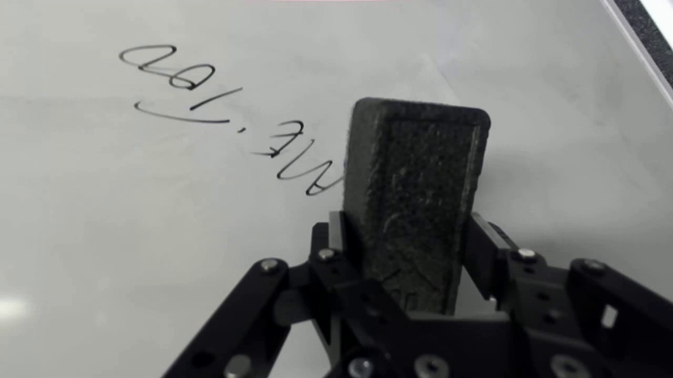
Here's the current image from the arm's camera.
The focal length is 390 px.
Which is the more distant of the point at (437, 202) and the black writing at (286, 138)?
My answer is the black writing at (286, 138).
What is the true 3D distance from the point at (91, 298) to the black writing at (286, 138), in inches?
Looks like 4.7 inches.
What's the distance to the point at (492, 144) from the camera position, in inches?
Estimated at 11.5 inches.
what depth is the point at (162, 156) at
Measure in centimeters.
The point at (162, 156) sits about 18.6 centimeters away.
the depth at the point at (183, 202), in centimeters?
18.4 centimeters, roughly.
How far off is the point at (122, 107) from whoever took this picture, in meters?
Maybe 0.184 meters.
